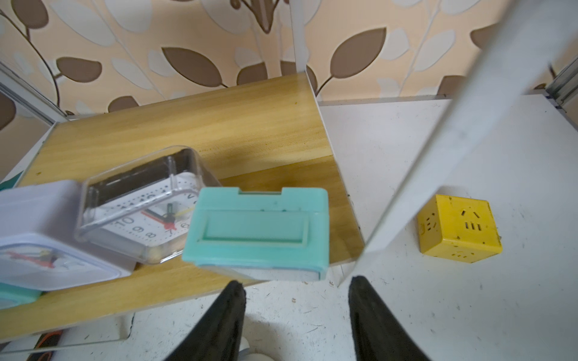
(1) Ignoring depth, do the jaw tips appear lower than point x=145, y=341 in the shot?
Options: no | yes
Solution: no
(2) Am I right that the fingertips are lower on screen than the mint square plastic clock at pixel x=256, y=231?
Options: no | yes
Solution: yes
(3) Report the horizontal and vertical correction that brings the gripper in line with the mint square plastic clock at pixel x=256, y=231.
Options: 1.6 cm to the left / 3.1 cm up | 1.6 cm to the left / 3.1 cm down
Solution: 1.6 cm to the left / 3.1 cm up
